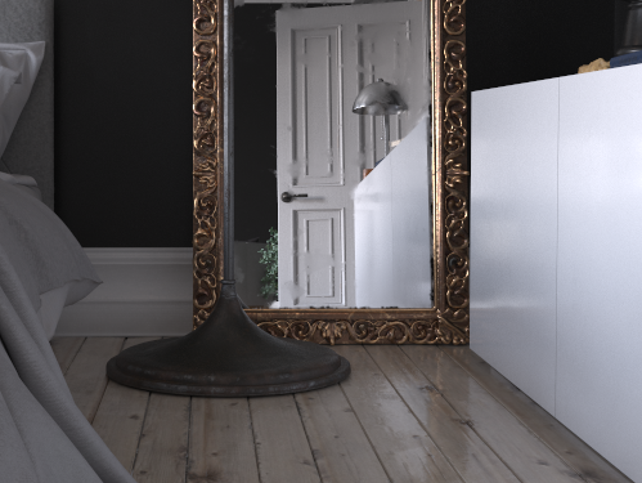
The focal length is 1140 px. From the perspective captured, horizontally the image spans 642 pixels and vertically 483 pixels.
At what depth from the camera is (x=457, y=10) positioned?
4131 mm

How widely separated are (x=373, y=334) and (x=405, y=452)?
53.9 inches

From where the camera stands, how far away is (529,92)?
121 inches

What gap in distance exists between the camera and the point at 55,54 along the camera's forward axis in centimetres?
412

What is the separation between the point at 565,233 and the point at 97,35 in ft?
6.79

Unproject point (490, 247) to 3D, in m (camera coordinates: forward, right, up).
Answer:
(3.52, 0.51, -0.02)

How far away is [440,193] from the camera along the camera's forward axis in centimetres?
411

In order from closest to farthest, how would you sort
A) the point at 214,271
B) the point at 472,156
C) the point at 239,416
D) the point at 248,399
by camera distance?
the point at 239,416
the point at 248,399
the point at 472,156
the point at 214,271

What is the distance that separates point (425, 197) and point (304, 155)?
0.46 meters

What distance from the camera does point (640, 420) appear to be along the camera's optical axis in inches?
92.4

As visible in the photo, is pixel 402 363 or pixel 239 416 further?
pixel 402 363

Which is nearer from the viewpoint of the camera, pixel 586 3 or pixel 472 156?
pixel 472 156

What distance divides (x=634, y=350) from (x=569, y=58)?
2.16 meters

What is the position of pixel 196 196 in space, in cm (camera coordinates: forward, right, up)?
(403, -44, 16)

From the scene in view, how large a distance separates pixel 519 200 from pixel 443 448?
78 centimetres

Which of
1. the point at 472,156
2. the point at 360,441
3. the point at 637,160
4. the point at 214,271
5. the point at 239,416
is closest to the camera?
the point at 637,160

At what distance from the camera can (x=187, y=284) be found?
4222 mm

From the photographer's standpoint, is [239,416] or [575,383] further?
[239,416]

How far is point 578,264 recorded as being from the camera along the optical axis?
2.71 m

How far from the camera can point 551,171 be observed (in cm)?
290

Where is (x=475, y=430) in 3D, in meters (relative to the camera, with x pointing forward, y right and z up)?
(2.95, 0.39, -0.48)

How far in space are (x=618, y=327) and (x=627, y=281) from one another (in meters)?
0.11
